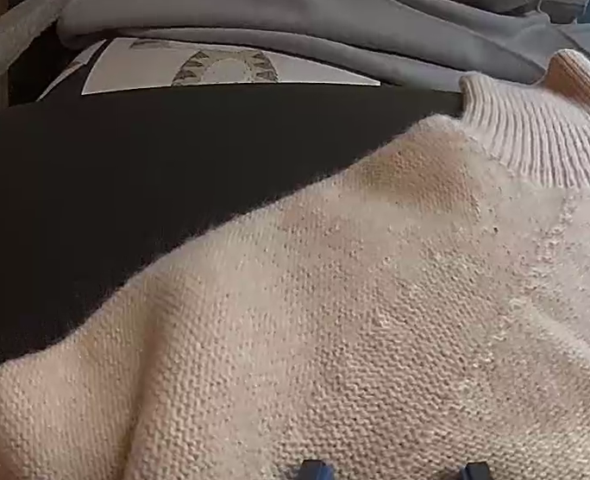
Input: At what distance from the camera does the cream knit sweater seen at [579, 339] appear? Answer in mm. Format: JSON
Output: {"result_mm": 133}
